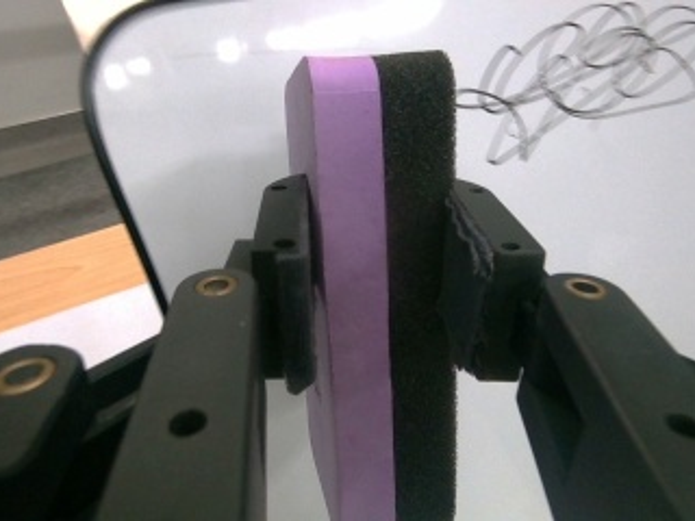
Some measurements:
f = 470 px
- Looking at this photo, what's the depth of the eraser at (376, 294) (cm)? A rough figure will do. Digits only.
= 10
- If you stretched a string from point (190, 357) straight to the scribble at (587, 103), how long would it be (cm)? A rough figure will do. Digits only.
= 23
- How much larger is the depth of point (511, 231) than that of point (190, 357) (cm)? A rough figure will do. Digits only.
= 3
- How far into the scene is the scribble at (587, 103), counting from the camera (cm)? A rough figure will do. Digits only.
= 22
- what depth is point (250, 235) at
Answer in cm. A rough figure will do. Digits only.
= 17
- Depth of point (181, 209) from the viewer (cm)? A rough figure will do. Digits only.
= 16
